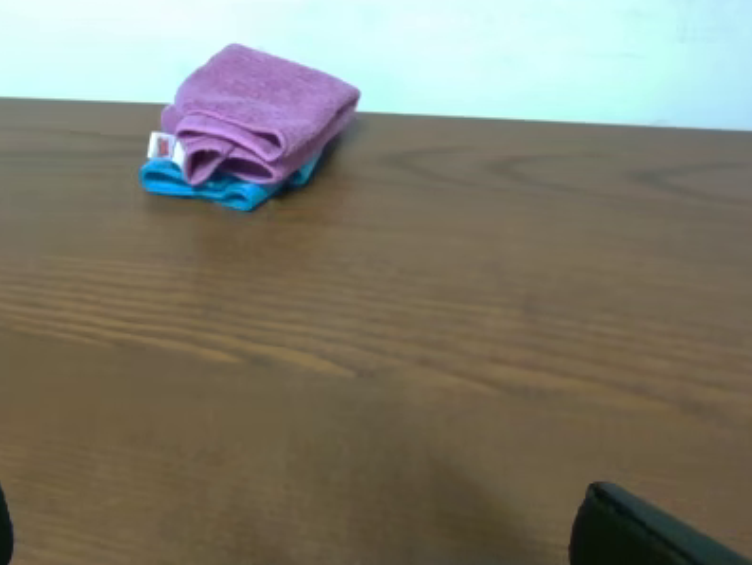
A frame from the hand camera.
Projected onto the approach axis, the distance from the fingertips to the blue cloth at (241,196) comes to 38.0 cm.
To center on the blue cloth, the arm must translate left.
